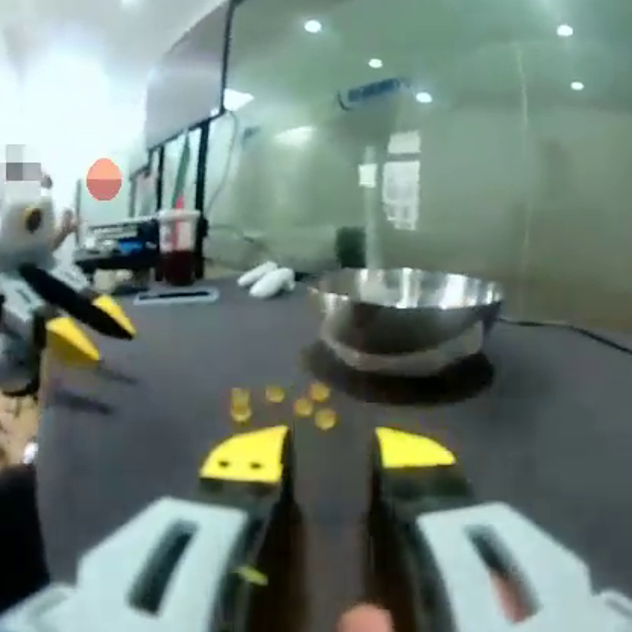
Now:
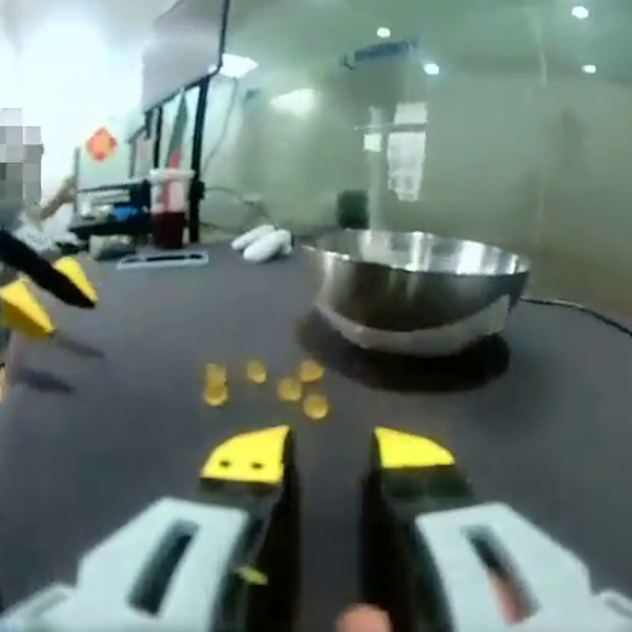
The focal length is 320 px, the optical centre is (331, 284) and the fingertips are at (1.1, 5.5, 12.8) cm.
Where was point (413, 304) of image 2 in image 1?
[403, 333]
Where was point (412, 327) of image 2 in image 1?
[403, 352]
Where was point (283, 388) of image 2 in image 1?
[298, 405]
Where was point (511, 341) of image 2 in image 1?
[495, 358]
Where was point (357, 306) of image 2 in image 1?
[356, 336]
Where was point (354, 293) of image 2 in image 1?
[353, 327]
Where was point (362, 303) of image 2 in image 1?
[360, 334]
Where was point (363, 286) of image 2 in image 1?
[361, 320]
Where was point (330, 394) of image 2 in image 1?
[337, 409]
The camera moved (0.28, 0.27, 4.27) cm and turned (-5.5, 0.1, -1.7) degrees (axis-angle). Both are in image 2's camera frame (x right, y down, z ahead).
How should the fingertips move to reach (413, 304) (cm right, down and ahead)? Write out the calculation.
In image 1: (403, 333)
Lens distortion: small
With the camera's turn undone = (403, 333) rotated by (5.5, -0.1, 1.7) degrees = (401, 304)
Parallax in x = 401 - 413 = -12 px
Pixels from centre = 401 - 331 = 70 px
Depth = (focal length * move right - pixels from centre * move ahead) / parallax = (320 * 0.28 - 70 * 4.27) / (-12) = (89.6 - 298.9) / (-12) = -209.3 / (-12) = 17.4 cm
Right of the camera = (x - centre x) * depth / focal length = (413 - 331) * 17.4 / 320 = 4.5 cm
Down from the camera = (y - centre y) * depth / focal length = (304 - 284) * 17.4 / 320 = 1.1 cm
Offset = (right, down, depth) - fingertips = (4.5, 1.1, 17.4) - (1.1, 5.5, 12.8) = (3.4, -4.4, 4.6) cm
Between the fingers? no
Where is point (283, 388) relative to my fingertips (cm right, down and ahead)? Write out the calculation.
In image 1: (298, 405)
Lens distortion: too large to triangulate
Depth ~ 20.3 cm
Right of the camera ~ -3.2 cm
Down from the camera ~ 6.9 cm
Offset = (right, down, depth) - fingertips = (-3.2, 6.9, 20.3) - (1.1, 5.5, 12.8) = (-4.3, 1.4, 7.5) cm
Between the fingers? no
